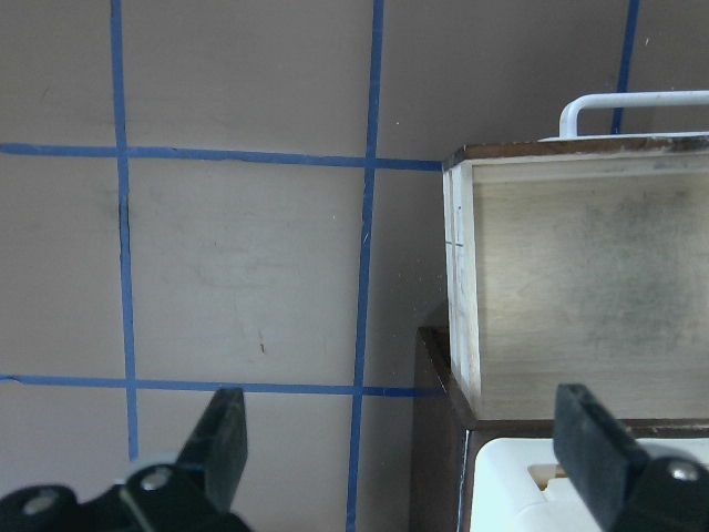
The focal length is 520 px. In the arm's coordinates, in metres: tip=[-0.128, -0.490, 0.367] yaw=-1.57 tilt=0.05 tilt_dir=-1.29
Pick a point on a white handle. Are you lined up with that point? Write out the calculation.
White handle: pixel (612, 100)
Where the gripper would land: (364, 234)
Gap right in the image ~ 0.173 m
Gap up in the image ~ 0.110 m
Image right, in the arm's axes = (cos(yaw), sin(yaw)) = (cos(-1.57), sin(-1.57)) = (0.001, -1.000)
Image up, in the arm's axes = (-sin(yaw), cos(yaw)) = (1.000, 0.001)
Move = gap right * image right + gap up * image up = 0.173 * (0.001, -1.000) + 0.110 * (1.000, 0.001) = (0.110, -0.173) m
New position = tip + move = (-0.128, -0.490) + (0.110, -0.173) = (-0.018, -0.663) m
Distance to move = sqrt(0.110**2 + (-0.173)**2) = 0.205 m
Lined up (within 0.02 m)? 0.205 >= 0.02, so no
